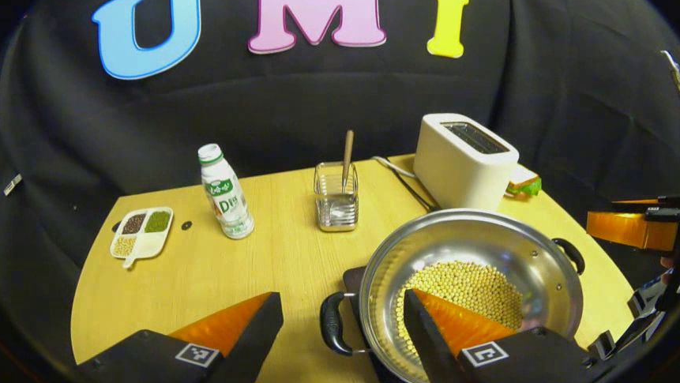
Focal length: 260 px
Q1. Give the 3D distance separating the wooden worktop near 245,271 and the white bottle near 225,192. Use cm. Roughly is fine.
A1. ~16 cm

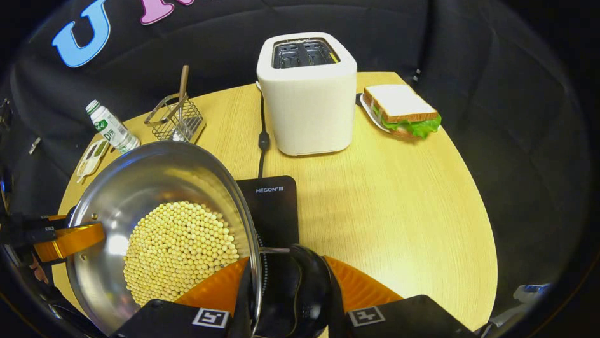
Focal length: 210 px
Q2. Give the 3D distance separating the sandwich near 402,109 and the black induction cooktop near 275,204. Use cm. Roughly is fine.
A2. ~28 cm

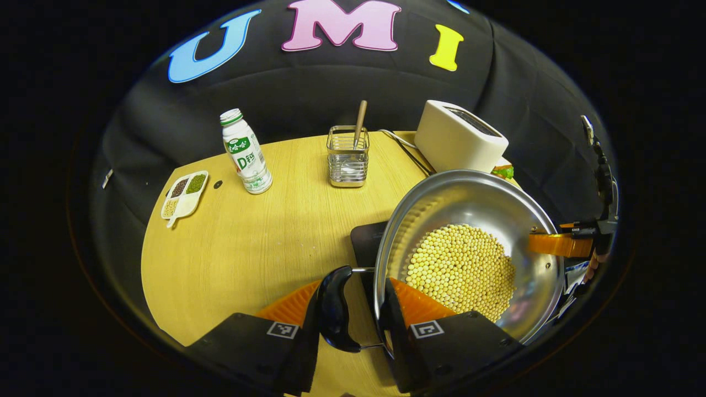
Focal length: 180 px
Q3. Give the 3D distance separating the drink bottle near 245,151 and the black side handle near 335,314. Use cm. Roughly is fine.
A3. ~30 cm

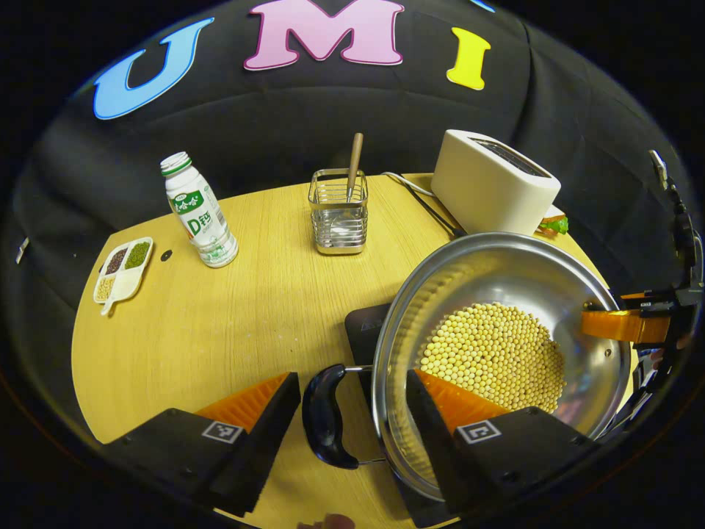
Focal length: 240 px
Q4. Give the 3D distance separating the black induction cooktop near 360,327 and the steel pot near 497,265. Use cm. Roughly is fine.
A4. ~15 cm

